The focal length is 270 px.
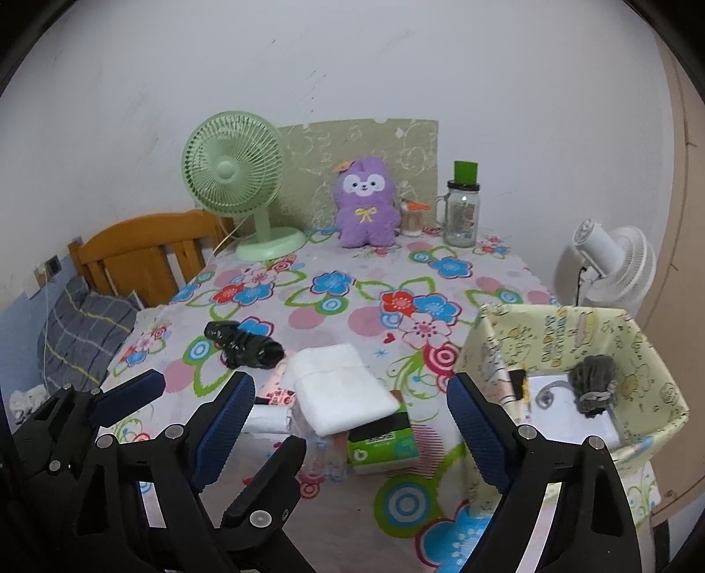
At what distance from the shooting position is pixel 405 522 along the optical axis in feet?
0.498

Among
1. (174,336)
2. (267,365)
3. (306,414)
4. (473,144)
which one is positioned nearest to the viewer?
(306,414)

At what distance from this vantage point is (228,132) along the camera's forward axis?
1.239 ft

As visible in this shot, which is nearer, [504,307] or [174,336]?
[504,307]

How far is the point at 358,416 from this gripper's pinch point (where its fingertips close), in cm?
8.1

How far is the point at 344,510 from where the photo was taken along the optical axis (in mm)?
165

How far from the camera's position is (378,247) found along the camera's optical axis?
1.861 ft

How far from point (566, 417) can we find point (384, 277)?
35.2 centimetres

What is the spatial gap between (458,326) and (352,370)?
0.177 meters

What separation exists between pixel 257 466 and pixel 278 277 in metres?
0.354

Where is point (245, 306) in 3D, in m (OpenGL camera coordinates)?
(-0.169, -0.006, -0.416)

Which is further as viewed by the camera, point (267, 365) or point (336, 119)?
point (336, 119)

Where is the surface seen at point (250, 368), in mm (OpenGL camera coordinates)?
(-119, -80, -303)

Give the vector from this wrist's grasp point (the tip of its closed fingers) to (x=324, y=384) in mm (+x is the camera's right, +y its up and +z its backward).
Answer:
(-22, -31, -86)

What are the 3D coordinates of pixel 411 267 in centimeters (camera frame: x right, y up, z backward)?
(11.2, 6.3, -48.4)

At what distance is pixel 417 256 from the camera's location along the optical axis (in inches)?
20.54

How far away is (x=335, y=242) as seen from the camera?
614 millimetres

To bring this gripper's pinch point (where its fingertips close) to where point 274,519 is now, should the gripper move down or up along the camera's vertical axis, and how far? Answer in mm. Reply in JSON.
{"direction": "down", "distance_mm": 35}

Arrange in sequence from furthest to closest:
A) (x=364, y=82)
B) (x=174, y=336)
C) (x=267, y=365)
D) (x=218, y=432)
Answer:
(x=364, y=82) → (x=174, y=336) → (x=267, y=365) → (x=218, y=432)

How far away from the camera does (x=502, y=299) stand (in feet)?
1.249

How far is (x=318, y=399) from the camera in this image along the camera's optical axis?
20.1 centimetres

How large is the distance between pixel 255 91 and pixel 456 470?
810 millimetres

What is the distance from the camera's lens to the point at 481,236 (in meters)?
0.609

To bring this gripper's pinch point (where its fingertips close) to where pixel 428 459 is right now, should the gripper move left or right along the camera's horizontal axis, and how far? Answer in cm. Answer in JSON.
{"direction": "right", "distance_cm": 6.5}

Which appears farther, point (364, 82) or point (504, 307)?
point (364, 82)

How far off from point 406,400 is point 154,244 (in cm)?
88.8

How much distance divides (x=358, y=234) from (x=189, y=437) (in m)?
0.527
